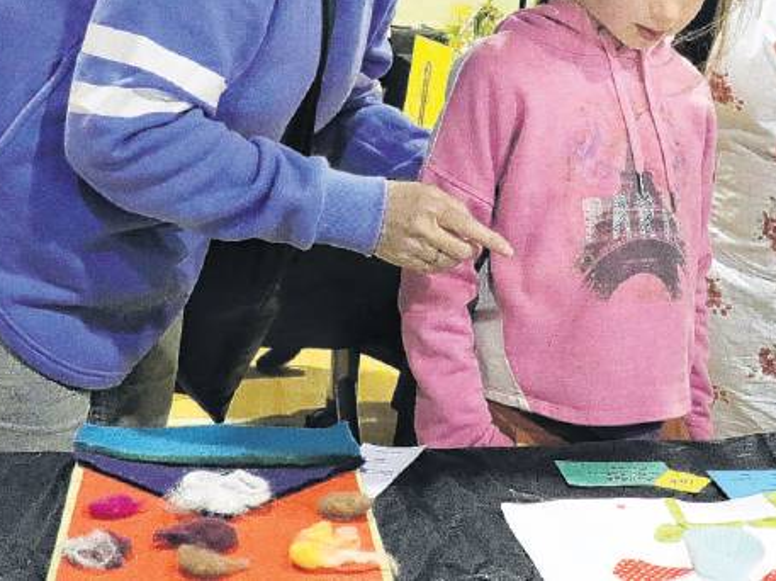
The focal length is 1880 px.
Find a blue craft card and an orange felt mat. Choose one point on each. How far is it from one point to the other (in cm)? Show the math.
Blue craft card: pixel (771, 481), depth ≈ 163.5 cm
Orange felt mat: pixel (250, 529), depth ≈ 144.6 cm
Difference across the image ≈ 42.0 cm
Depth difference = 163.5 - 144.6 = 18.9 cm
Distance = sqrt(difference across the image^2 + depth difference^2) = sqrt(42.0^2 + 18.9^2) = 46.1 cm
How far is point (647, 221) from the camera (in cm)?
180.3
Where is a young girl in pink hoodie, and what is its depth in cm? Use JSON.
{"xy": [588, 167], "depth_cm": 178.4}
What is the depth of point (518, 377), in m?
1.782
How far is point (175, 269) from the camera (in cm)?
167.8
